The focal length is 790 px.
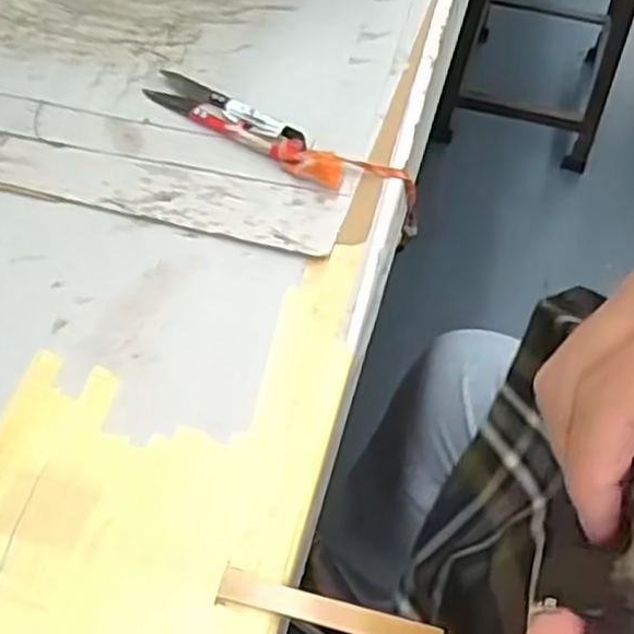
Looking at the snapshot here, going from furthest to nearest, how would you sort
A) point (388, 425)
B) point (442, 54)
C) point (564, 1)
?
1. point (564, 1)
2. point (388, 425)
3. point (442, 54)

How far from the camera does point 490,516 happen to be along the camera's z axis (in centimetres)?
40.0

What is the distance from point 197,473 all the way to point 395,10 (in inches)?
12.11

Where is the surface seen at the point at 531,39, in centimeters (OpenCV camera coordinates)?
(41.2, -53.3, 152.4)

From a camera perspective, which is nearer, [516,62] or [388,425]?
[388,425]

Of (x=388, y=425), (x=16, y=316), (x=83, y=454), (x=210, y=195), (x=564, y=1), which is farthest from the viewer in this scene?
(x=564, y=1)

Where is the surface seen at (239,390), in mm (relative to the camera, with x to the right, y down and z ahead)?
(-33, 31, 335)

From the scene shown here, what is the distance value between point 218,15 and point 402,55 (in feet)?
0.387

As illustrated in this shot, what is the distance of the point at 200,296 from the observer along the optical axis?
361 mm

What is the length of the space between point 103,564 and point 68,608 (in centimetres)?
1.9

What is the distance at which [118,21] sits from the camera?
47.6 cm

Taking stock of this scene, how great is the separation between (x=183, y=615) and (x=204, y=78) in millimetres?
288

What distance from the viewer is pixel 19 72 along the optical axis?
0.449 m

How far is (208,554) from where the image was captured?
0.977 feet

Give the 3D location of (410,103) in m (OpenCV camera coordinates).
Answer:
(0.051, -0.117, 0.433)

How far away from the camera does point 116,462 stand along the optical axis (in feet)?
1.038

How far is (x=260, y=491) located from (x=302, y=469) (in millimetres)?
19

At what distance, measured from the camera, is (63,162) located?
40.9 centimetres

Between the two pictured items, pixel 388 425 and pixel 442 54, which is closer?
pixel 442 54

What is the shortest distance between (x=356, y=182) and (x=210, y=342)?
4.53 inches

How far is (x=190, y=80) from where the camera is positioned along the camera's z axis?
440 millimetres

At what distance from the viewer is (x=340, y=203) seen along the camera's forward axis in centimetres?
39.2
